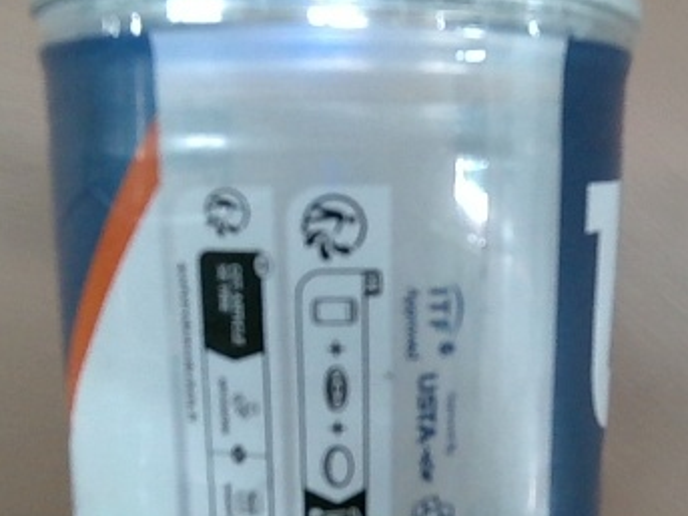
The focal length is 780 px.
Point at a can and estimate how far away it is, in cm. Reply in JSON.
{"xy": [337, 159], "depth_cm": 7.9}
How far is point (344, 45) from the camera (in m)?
0.078
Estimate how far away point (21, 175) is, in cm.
22.3
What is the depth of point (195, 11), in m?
0.078
